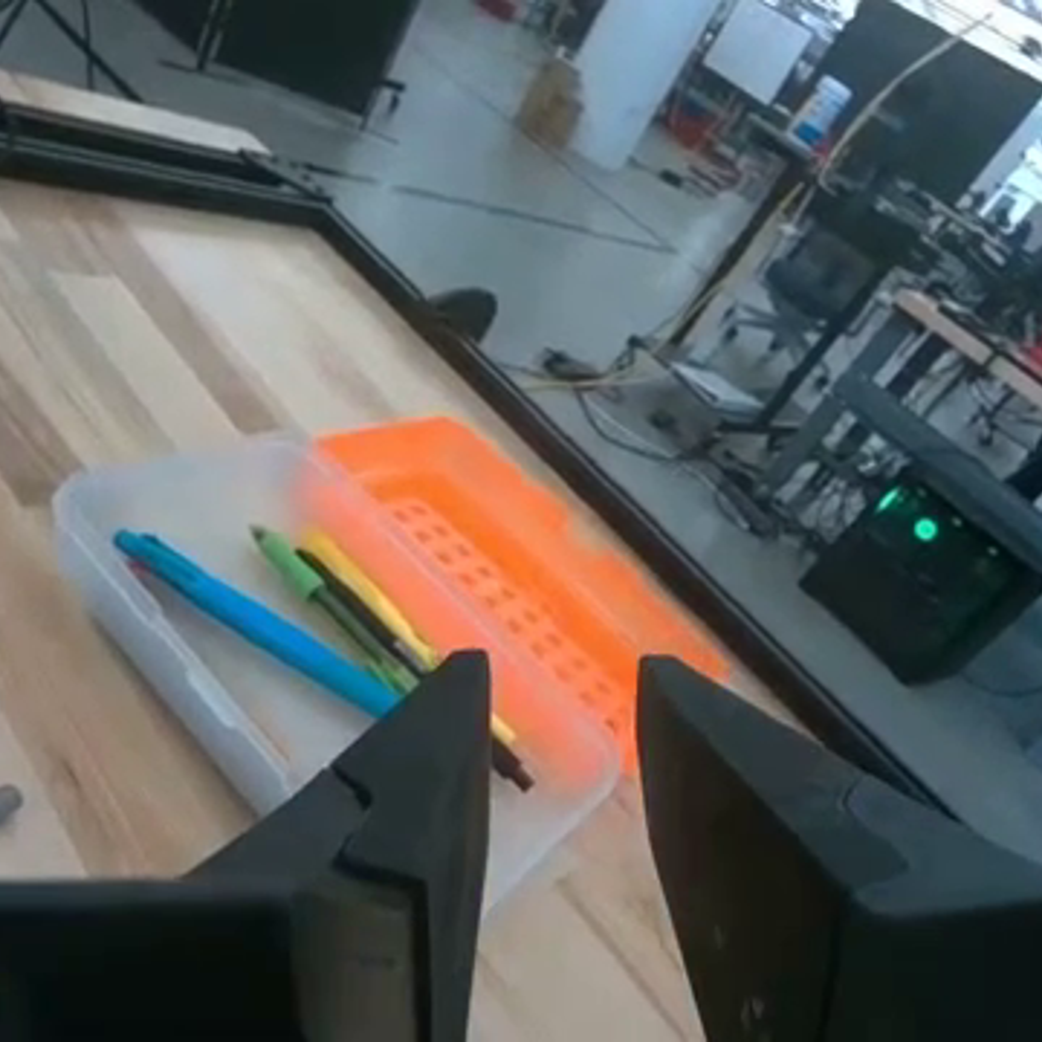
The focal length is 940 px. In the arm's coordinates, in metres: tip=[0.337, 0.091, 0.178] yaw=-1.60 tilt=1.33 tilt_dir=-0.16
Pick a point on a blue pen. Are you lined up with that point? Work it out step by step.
Blue pen: at (247, 612)
Going straight down, the gripper lands: below the picture
Gap right in the picture ≈ -0.008 m
Gap up in the picture ≈ 0.202 m
Picture right, in the arm's axes = (cos(yaw), sin(yaw)) = (cos(-1.60), sin(-1.60)) = (-0.029, -1.000)
Picture up, in the arm's axes = (-sin(yaw), cos(yaw)) = (1.000, -0.029)
Move = gap right * picture right + gap up * picture up = -0.008 * (-0.029, -1.000) + 0.202 * (1.000, -0.029) = (0.202, 0.002) m
Target = tip + move = (0.337, 0.091) + (0.202, 0.002) = (0.539, 0.093) m
Length of the move = sqrt(0.202^2 + 0.002^2) = 0.202 m
Lined up (within 0.02 m)? 0.202 >= 0.02, so no
